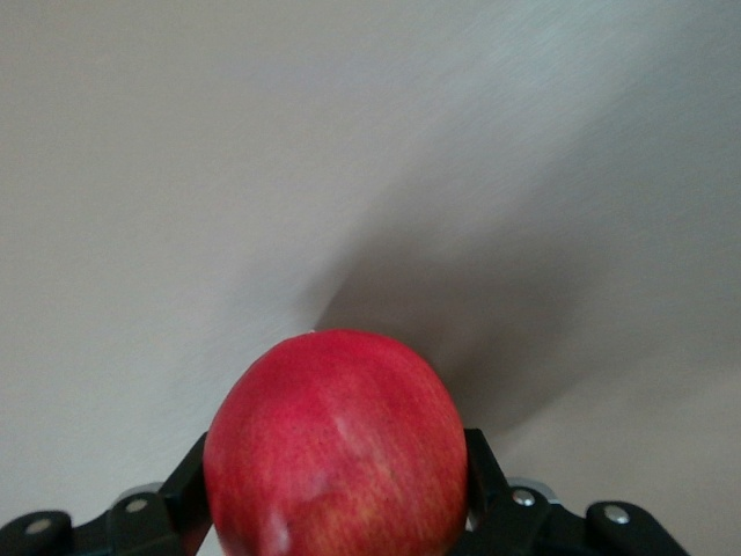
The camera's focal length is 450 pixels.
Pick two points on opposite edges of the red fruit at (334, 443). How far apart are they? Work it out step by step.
Real size ~ 6.8 cm
Edge pixels: (206, 443), (464, 443)
Size in the image = 464 - 206 = 258 px
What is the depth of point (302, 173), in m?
0.16
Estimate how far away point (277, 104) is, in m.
0.15
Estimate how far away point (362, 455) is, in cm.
10.2
